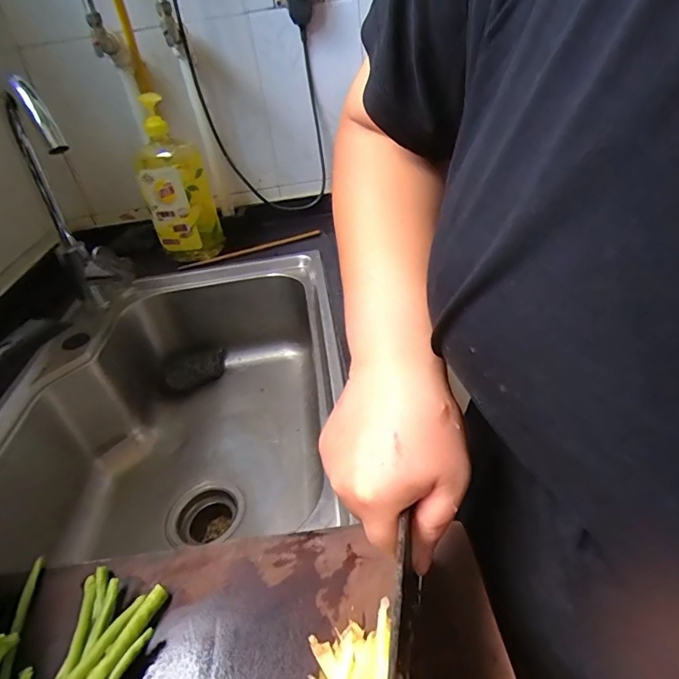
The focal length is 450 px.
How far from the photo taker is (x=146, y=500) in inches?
25.48

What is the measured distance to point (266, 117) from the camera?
85.9cm

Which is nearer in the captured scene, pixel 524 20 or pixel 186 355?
pixel 524 20

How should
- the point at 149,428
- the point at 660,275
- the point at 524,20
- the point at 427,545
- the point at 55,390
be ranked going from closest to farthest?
the point at 660,275
the point at 524,20
the point at 427,545
the point at 55,390
the point at 149,428

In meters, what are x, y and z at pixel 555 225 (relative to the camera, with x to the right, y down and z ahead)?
(0.073, -0.039, 0.152)

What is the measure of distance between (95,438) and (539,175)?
705 mm

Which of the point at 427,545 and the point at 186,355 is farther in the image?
the point at 186,355

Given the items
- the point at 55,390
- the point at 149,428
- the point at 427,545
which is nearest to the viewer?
the point at 427,545

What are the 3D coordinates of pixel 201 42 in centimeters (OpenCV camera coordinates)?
(-23.0, -49.5, 75.0)

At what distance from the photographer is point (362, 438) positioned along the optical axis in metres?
0.23

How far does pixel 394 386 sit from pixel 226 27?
2.629 ft

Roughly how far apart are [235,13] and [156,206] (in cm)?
35.4

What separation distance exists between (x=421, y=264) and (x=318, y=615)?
23.5 centimetres

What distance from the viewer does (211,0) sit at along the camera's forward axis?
2.425 feet

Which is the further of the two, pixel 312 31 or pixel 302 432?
pixel 312 31

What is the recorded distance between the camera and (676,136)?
12.8 centimetres

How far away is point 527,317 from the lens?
0.536ft

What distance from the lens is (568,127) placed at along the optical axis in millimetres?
146

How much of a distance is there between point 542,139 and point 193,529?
2.232 feet

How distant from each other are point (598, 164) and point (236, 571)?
0.32 meters

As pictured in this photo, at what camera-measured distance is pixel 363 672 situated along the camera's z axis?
0.26 m

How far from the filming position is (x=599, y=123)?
0.14 metres

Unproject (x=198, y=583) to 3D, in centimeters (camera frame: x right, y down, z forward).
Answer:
(-10.0, 17.3, 31.9)
